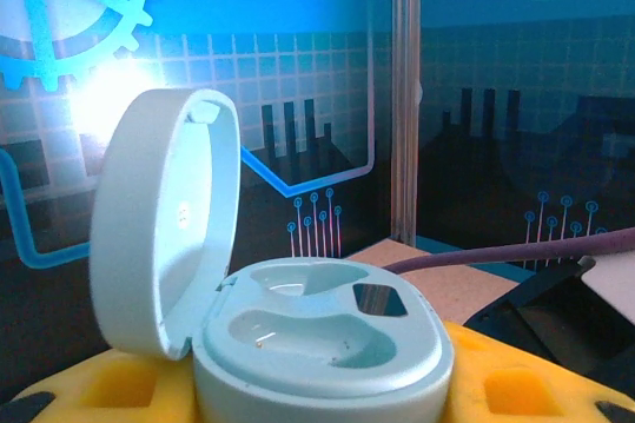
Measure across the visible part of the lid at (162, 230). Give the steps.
Real size ≈ 3.6 cm
Endpoints: (145, 353), (182, 90)
Size in the image = √((182 − 145)² + (353 − 90)²) = 266 px
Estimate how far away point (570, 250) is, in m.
0.169
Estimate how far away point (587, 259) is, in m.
0.164
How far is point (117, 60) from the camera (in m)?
0.550
